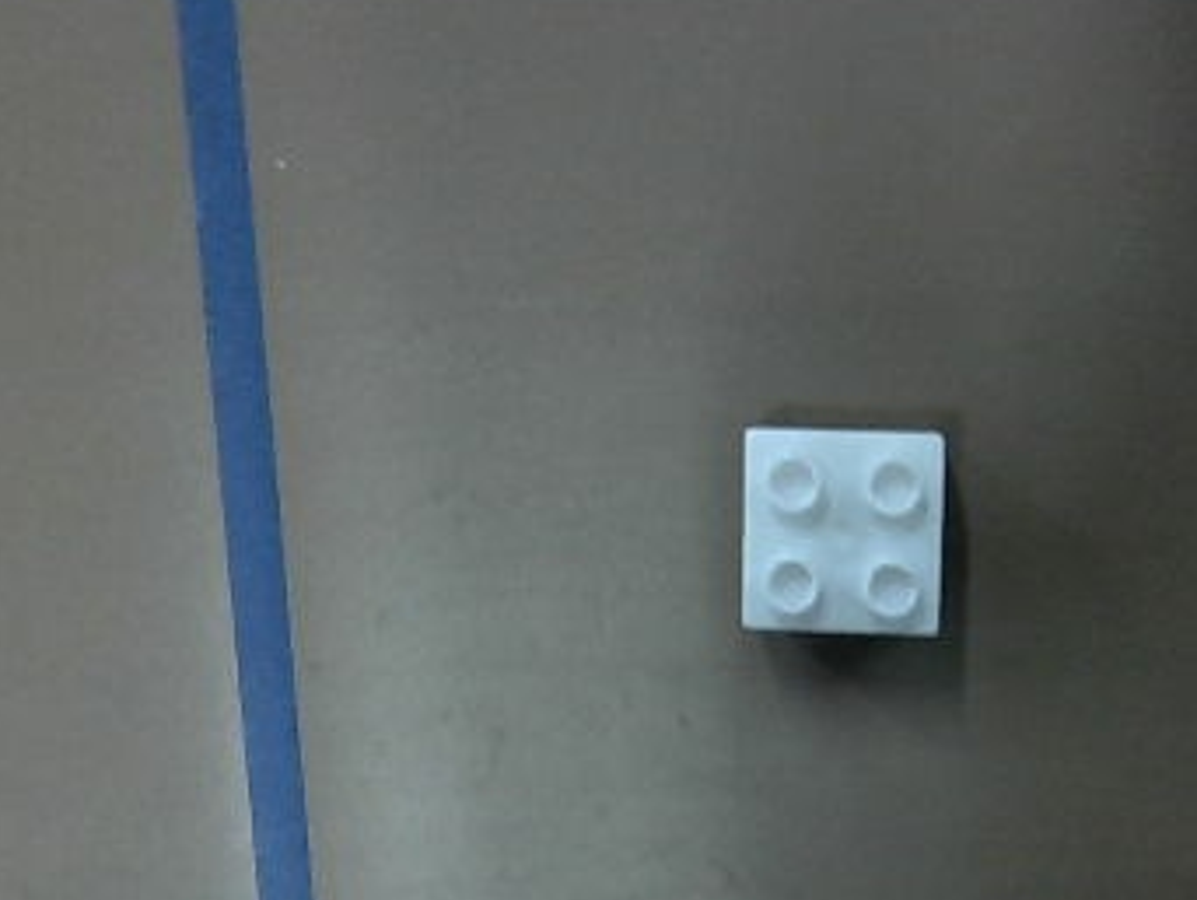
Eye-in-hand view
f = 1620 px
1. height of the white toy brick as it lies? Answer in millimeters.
18
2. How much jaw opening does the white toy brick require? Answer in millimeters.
34
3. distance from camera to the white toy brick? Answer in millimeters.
277
